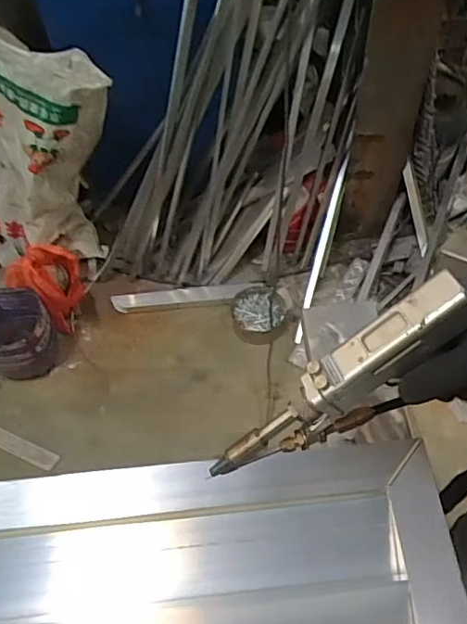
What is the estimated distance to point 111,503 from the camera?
20.98 inches

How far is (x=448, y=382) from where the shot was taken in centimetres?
39.6

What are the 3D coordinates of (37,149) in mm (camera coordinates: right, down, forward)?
(-476, -391, 1396)

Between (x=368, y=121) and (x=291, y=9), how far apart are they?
0.410 meters

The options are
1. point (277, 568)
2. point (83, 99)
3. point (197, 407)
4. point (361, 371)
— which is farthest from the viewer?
point (197, 407)

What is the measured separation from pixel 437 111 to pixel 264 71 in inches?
19.51

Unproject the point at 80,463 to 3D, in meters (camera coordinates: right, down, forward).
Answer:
(-0.402, 0.399, 1.421)

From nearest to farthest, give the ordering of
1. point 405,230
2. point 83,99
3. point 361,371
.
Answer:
point 361,371 < point 83,99 < point 405,230

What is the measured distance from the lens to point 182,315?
65.71 inches

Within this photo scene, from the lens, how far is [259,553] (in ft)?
1.687

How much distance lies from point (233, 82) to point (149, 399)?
884 mm

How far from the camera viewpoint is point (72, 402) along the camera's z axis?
150.5 centimetres

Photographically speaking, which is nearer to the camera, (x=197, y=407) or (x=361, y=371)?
(x=361, y=371)

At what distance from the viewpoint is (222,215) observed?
69.29 inches

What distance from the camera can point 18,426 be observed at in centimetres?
147.7

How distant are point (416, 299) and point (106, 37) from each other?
5.099ft

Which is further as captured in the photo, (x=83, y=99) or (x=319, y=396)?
(x=83, y=99)

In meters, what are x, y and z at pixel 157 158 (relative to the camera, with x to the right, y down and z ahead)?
(-0.205, -0.417, 1.545)

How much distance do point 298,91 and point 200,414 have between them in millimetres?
1023

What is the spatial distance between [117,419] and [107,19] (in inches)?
42.69

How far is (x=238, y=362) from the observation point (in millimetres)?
1580

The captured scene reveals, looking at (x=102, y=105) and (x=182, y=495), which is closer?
(x=182, y=495)

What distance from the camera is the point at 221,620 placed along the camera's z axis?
470 millimetres
